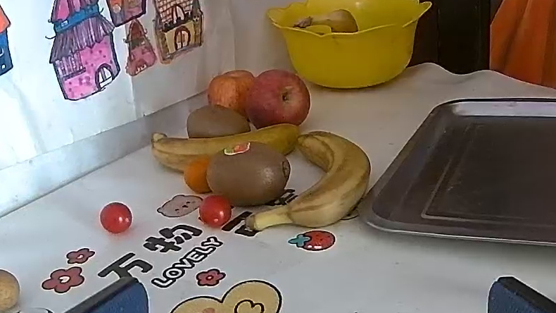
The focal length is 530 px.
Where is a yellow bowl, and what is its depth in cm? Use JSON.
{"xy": [348, 51], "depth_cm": 65.7}
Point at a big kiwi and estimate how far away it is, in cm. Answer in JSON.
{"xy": [249, 174], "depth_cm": 40.7}
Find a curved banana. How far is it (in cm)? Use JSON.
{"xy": [330, 188], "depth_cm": 39.3}
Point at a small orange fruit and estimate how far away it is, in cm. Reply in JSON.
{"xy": [196, 176], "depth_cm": 45.3}
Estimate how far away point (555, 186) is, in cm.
41.1
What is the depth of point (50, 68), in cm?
45.1
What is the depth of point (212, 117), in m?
0.525
